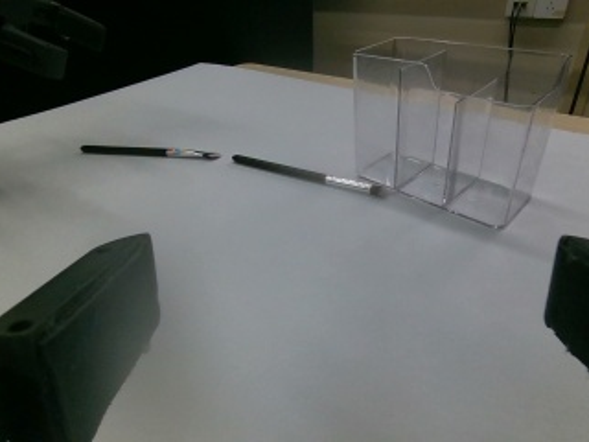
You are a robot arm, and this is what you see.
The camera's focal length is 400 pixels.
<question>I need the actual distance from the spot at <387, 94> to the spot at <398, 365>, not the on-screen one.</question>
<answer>The Euclidean distance from the spot at <387, 94> to the spot at <398, 365> measures 17.9 centimeters.</answer>
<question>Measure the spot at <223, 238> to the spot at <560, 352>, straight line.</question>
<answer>The direct distance between the spot at <223, 238> and the spot at <560, 352> works out to 21.0 centimeters.</answer>
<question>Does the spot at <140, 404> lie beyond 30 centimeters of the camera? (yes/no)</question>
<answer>no</answer>
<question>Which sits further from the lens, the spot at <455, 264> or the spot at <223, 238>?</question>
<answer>Measured from the camera, the farther of the spot at <223, 238> and the spot at <455, 264> is the spot at <223, 238>.</answer>
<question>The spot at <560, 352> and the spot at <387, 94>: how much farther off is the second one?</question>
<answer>The spot at <387, 94> is more remote from the camera than the spot at <560, 352> by 9.1 centimeters.</answer>
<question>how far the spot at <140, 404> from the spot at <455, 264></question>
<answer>The segment joining the spot at <140, 404> and the spot at <455, 264> has a length of 18.7 centimeters.</answer>
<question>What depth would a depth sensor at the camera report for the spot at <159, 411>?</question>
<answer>The spot at <159, 411> lies at roughly 18.4 centimeters from the camera.</answer>
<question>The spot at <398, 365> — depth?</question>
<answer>The distance from the camera to the spot at <398, 365> is 18.8 centimeters.</answer>
